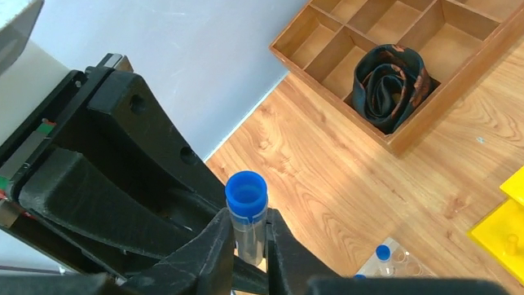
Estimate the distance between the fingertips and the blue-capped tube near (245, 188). 41 mm
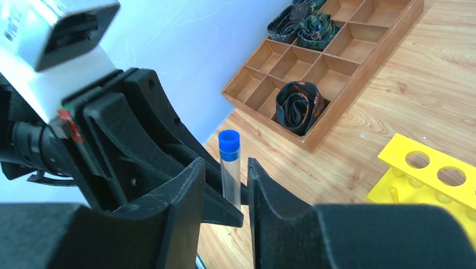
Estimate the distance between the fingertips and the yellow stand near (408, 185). 301 mm
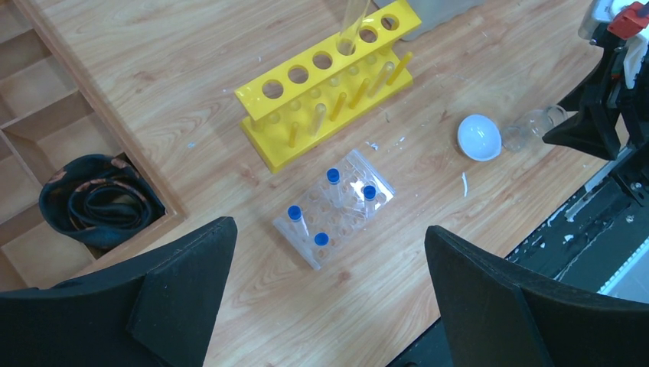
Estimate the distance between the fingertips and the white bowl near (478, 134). 375 mm
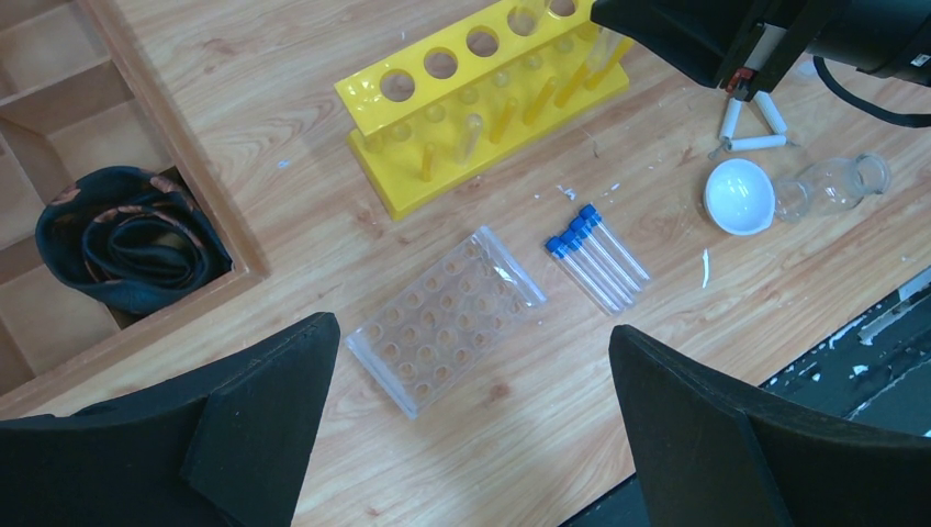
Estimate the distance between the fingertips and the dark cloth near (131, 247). 268 mm
